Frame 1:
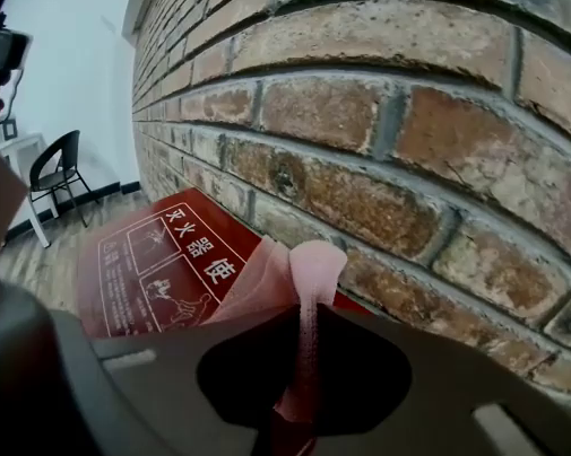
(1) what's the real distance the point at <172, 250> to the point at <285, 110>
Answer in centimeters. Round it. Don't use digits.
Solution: Seventeen centimetres.
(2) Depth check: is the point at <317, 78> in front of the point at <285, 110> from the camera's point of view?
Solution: Yep.
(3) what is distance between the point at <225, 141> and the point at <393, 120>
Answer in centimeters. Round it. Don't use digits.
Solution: Nineteen centimetres.
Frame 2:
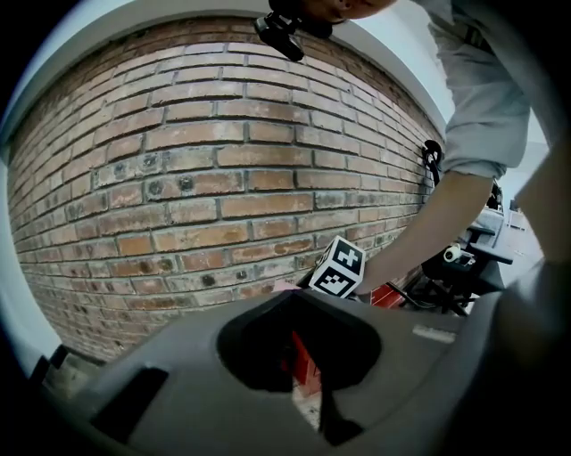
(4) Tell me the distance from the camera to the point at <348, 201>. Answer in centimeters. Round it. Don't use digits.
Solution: Forty-one centimetres.
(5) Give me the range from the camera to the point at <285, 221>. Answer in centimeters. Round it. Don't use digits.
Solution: Thirty-five centimetres.
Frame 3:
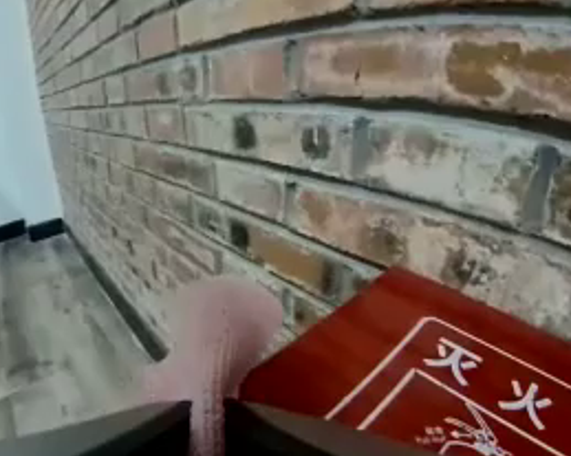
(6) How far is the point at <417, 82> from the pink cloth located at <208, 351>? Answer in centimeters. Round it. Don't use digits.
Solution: Nineteen centimetres.
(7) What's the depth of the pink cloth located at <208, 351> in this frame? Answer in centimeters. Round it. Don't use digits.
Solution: Ten centimetres.
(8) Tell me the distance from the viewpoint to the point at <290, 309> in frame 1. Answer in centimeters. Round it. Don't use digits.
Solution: Ten centimetres.
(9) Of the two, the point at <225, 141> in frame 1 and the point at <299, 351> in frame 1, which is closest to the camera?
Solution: The point at <299, 351> in frame 1.
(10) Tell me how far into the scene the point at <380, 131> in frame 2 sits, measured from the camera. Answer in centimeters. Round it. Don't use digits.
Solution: Forty centimetres.
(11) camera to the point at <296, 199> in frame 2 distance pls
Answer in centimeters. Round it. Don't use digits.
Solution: Thirty-four centimetres.
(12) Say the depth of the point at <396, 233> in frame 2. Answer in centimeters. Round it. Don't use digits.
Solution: Fifty-six centimetres.
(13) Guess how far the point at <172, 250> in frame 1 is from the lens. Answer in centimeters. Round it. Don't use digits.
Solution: Sixteen centimetres.
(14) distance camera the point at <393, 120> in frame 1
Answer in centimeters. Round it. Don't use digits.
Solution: Eight centimetres.
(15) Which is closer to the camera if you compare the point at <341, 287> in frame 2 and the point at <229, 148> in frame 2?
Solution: The point at <341, 287> in frame 2.
